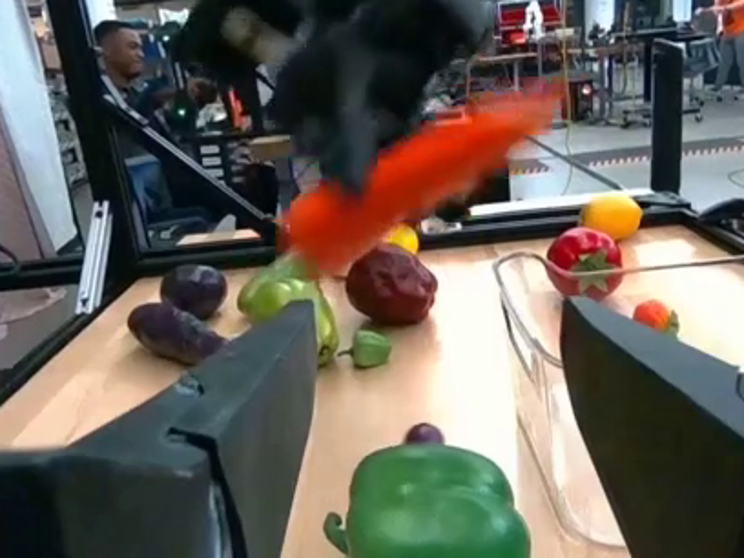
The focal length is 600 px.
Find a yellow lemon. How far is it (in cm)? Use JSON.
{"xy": [609, 214], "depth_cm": 70.5}
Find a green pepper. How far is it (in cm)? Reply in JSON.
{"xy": [433, 502], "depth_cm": 24.2}
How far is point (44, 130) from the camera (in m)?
3.404
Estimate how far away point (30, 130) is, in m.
3.272
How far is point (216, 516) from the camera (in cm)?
6.1
